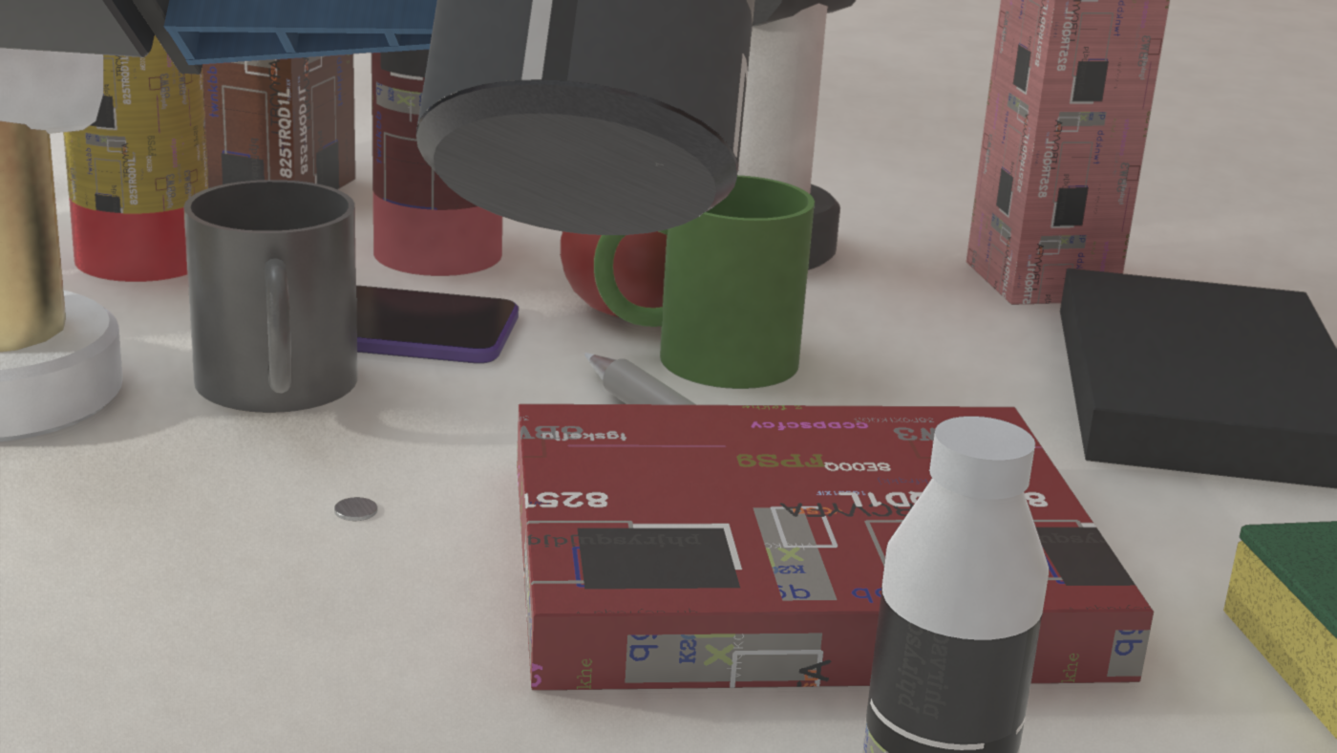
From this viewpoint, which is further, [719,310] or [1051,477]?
[719,310]

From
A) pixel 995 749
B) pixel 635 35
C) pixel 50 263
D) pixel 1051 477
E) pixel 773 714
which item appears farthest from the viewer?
pixel 50 263

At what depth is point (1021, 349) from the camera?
0.961 m

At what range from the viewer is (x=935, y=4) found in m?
1.805

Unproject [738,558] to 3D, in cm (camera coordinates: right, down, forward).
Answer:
(2.7, 6.9, 66.7)

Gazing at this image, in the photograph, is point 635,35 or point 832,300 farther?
point 832,300

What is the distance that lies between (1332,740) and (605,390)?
1.265 ft

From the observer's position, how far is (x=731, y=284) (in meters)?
0.868

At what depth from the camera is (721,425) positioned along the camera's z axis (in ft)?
2.538

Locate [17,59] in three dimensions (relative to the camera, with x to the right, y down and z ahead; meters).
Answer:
(-0.275, -0.134, 0.742)

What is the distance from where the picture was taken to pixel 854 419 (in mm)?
787

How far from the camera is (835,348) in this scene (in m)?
0.947

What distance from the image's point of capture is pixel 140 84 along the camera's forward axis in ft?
3.067

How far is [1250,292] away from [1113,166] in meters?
0.104

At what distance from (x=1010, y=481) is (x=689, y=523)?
195mm

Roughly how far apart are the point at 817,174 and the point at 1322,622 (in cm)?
65.4

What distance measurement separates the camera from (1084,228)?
1.012m
